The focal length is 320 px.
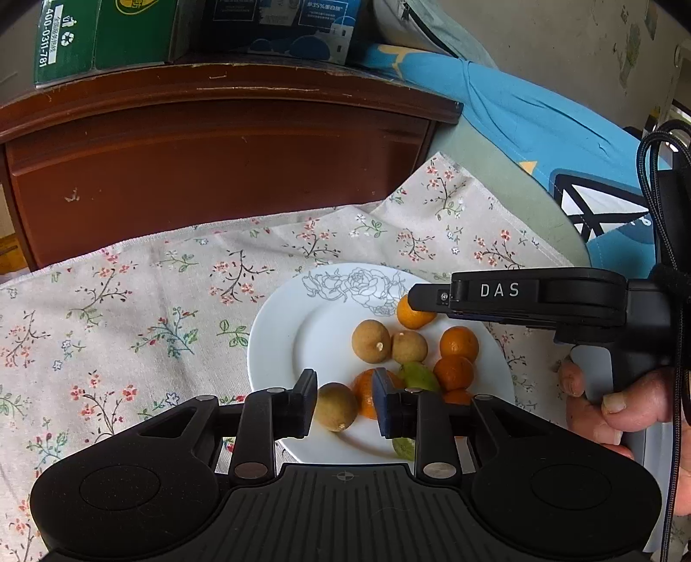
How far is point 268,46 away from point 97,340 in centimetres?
44.1

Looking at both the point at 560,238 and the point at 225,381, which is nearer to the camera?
the point at 225,381

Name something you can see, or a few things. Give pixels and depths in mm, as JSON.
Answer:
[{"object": "plate", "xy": [281, 333], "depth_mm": 219}]

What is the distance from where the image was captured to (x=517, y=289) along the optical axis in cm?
12.1

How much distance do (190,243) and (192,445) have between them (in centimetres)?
24.0

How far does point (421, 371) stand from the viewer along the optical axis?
20.4 centimetres

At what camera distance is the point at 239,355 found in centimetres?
21.0

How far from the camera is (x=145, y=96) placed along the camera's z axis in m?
0.160

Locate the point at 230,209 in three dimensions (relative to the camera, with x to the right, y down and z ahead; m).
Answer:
(-0.112, -0.086, 0.290)

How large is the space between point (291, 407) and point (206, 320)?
14.8cm

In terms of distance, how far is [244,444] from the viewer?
2.80 inches

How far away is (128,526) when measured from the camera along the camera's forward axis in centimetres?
3.7

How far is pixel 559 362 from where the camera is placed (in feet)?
0.869

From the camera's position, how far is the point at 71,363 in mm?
163

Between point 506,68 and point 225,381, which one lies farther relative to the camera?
point 506,68

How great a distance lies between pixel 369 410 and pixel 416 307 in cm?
7.2

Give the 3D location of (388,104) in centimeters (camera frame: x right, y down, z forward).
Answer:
(4.0, -18.6, 26.8)

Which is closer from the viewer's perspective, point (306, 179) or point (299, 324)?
point (299, 324)
